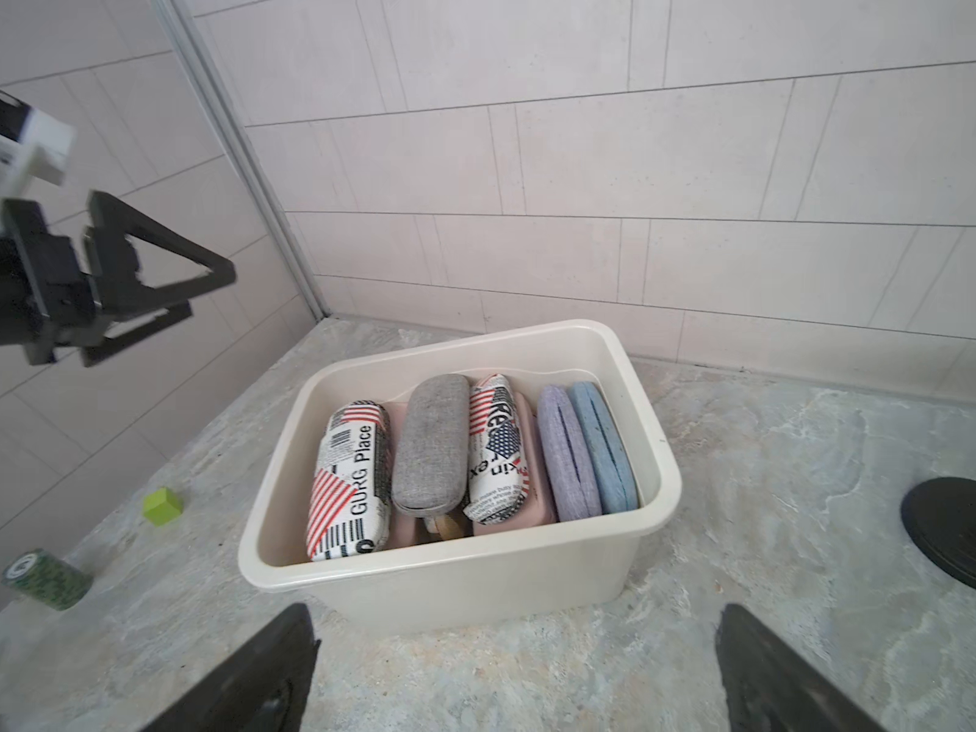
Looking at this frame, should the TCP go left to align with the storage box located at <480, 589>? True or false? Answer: true
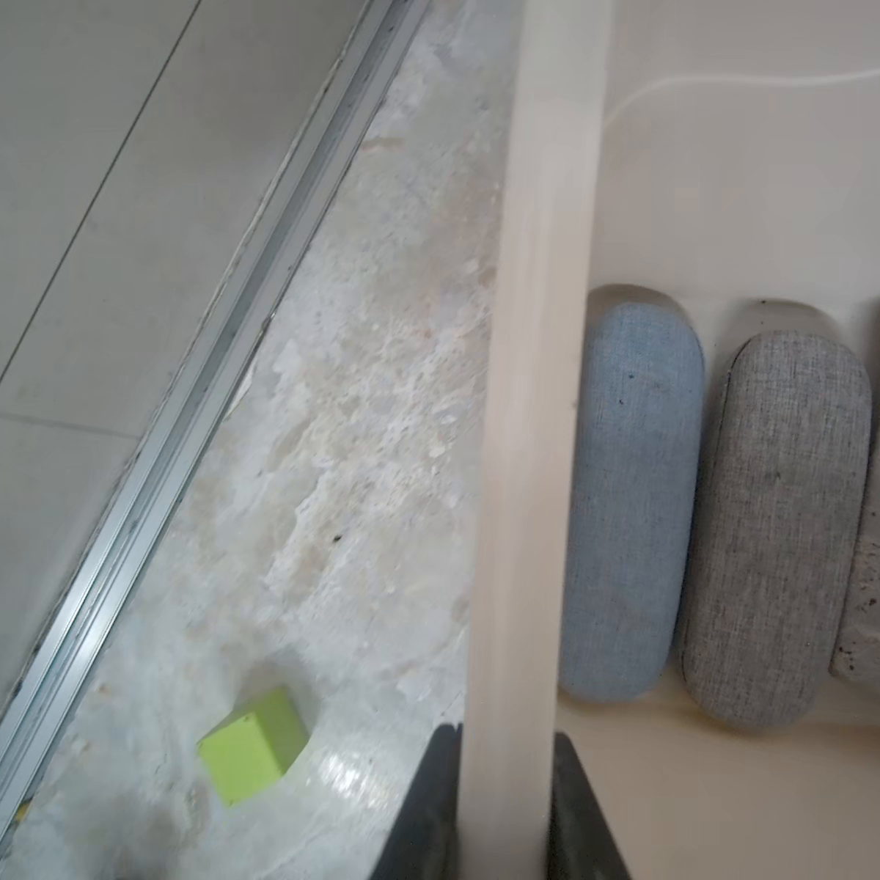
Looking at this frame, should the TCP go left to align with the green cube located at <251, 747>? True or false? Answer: true
